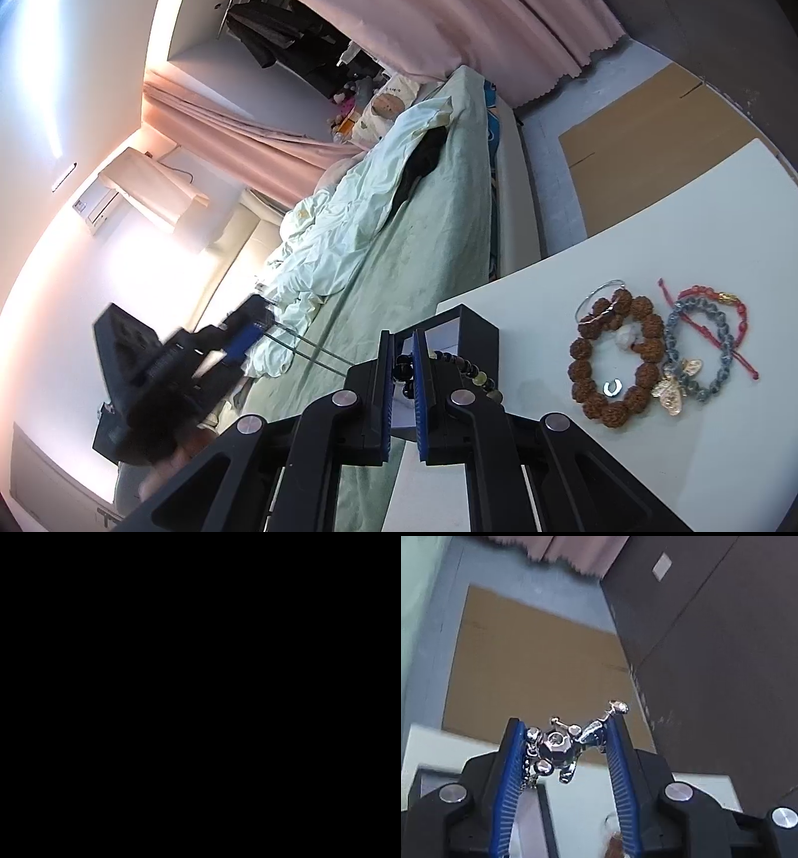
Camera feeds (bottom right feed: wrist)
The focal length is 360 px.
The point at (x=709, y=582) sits 1.157 m from the camera.
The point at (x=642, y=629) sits 1.460 m from the camera.
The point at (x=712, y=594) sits 1.142 m from the camera.
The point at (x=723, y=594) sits 1.090 m from the camera.
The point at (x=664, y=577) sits 1.390 m from the camera.
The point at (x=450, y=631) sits 1.074 m from the camera.
